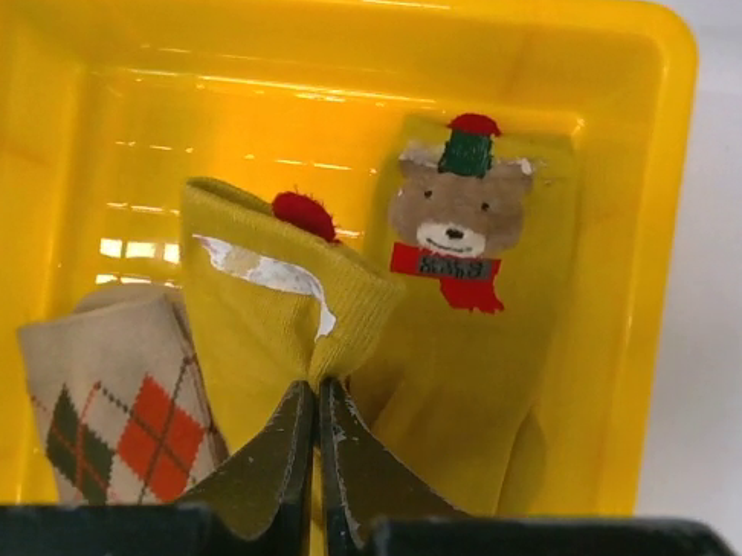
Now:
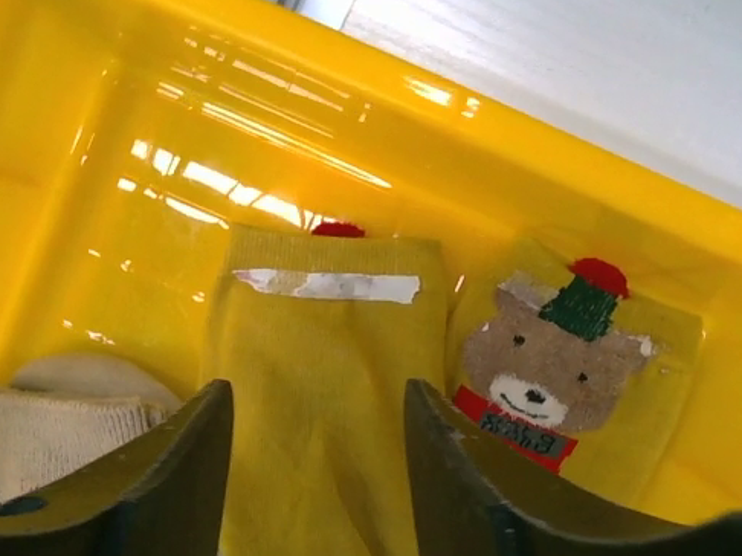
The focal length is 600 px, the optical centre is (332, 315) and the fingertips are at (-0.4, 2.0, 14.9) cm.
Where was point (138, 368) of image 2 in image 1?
[156, 282]
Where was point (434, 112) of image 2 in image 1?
out of view
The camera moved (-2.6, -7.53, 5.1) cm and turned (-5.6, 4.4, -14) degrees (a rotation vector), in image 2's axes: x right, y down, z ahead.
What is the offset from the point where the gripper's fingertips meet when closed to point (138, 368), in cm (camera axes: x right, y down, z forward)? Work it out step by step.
In image 1: (156, 282)
Lens distortion: small
With the camera's turn undone = (156, 282) rotated by (5.6, -4.4, 14) degrees = (123, 172)
Shift in y = 172 - 368 = -196 px
Pixels from centre = 172 - 315 = -143 px
Depth = (focal length * move down - pixels from centre * move ahead) / shift = (600 * (-7.53) - (-143) * 5.1) / (-196) = (-4518 - (-729.3)) / (-196) = -3788.7 / (-196) = 19.3 cm
Right of the camera = (x - centre x) * depth / focal length = (138 - 332) * 19.3 / 600 = -6.2 cm
Down from the camera = (y - centre y) * depth / focal length = (368 - 315) * 19.3 / 600 = 1.7 cm
Offset = (right, down, depth) - fingertips = (-6.2, 1.7, 19.3) - (-0.4, 2.0, 14.9) = (-5.8, -0.3, 4.4) cm
Would the fingertips close on that exact spot? no
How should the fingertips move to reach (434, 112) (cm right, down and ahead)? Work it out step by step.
In image 1: out of view, so can't triangulate
Depth by eye: about 13.9 cm
Right of the camera = (x - centre x) * depth / focal length = (434 - 332) * 13.9 / 600 = 2.4 cm
Down from the camera = (y - centre y) * depth / focal length = (112 - 315) * 13.9 / 600 = -4.7 cm
Offset = (right, down, depth) - fingertips = (2.4, -4.7, 13.9) - (-0.4, 2.0, 14.9) = (2.8, -6.7, -1.0) cm
Would the fingertips close on that exact spot? no
